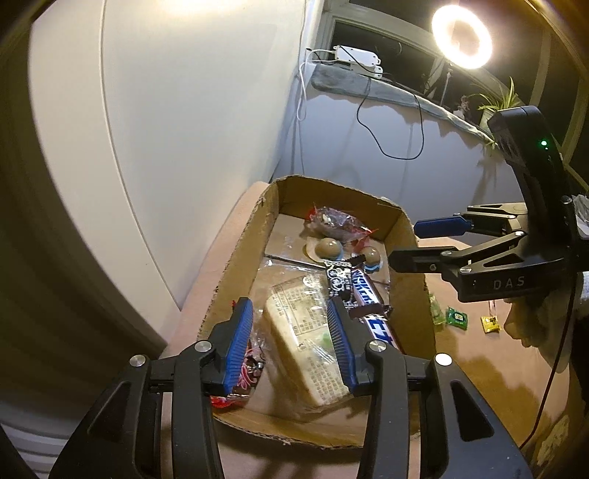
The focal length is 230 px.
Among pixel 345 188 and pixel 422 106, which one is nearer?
pixel 345 188

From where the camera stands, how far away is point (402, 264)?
0.15m

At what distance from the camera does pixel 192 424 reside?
4.2 cm

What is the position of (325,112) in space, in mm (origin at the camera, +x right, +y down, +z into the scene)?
(106, -389, 580)

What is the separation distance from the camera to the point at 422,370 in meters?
0.06

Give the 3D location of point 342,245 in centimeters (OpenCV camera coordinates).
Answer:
(6.5, 0.1, 27.4)

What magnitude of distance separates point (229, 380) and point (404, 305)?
0.628 ft

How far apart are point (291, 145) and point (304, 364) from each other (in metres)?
0.67

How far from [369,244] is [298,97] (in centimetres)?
50.7

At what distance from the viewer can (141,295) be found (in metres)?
0.12

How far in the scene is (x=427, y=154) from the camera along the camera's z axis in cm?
59.6

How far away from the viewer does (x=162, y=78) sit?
0.09 metres

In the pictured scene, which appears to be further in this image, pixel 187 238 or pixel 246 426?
pixel 187 238

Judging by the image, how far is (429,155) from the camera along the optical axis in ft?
1.96

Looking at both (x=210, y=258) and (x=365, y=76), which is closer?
(x=210, y=258)

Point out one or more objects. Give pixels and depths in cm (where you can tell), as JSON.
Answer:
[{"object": "pale biscuit packet", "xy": [305, 331], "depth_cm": 15.3}, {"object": "ring light", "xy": [462, 37]}, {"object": "cardboard box", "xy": [409, 295], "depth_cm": 20.0}]

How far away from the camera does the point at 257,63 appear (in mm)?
226

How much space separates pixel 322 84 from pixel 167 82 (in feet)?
1.86
